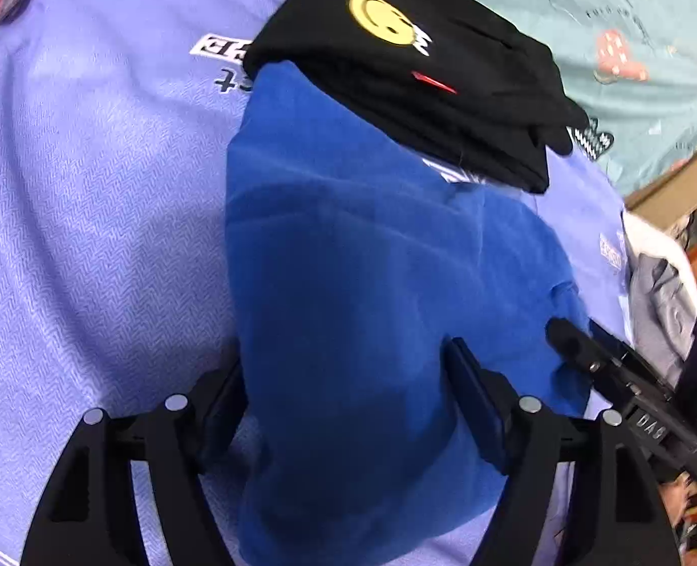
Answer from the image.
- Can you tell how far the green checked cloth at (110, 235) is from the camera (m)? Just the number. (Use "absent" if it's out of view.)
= absent
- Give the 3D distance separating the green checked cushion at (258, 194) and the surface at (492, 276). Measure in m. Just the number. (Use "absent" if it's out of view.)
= absent
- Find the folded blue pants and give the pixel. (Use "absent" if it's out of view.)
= (376, 269)
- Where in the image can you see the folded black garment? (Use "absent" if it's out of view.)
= (416, 77)
